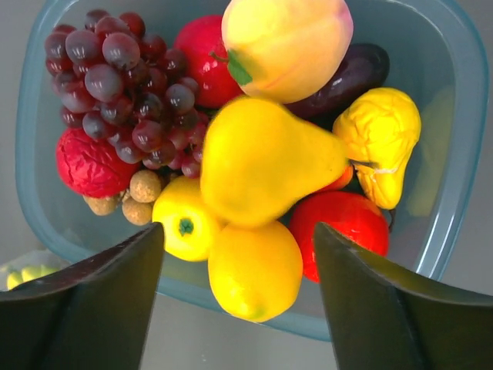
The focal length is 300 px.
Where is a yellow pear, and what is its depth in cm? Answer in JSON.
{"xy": [262, 166], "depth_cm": 16.7}
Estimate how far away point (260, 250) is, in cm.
19.4
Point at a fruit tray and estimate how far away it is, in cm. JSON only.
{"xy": [463, 139], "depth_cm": 19.0}
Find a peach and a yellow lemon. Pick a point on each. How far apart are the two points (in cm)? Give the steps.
Peach: at (285, 42), depth: about 17.3 cm
Yellow lemon: at (254, 274), depth: about 18.9 cm
Gap in the image plane: about 13.9 cm
Depth gap = 18.9 - 17.3 = 1.6 cm
Distance = sqrt(gap in the image plane^2 + depth gap^2) = sqrt(13.9^2 + 1.6^2) = 14.0 cm
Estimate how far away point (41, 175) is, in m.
0.284
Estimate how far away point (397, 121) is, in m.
0.203
